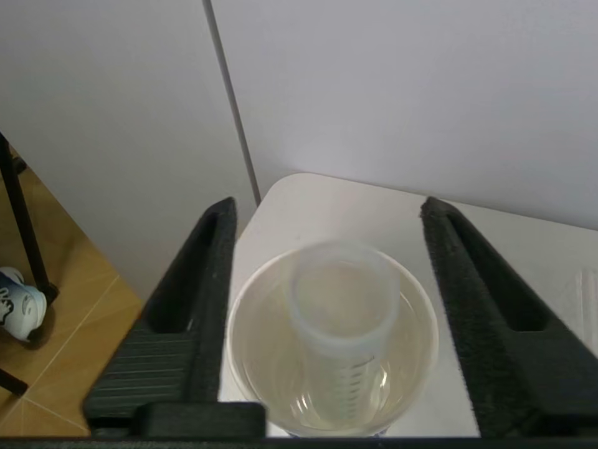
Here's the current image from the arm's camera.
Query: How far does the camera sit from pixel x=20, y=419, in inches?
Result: About 39.6 inches.
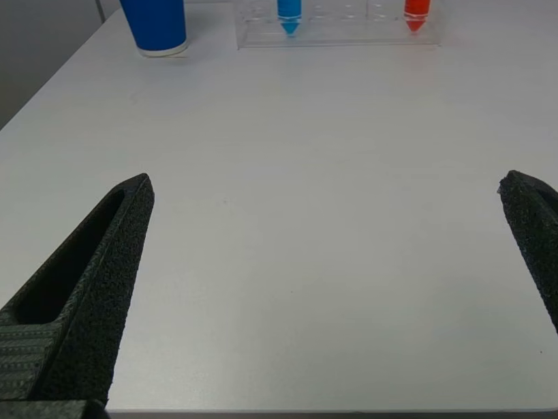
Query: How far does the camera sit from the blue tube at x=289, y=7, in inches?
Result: About 20.4 inches.
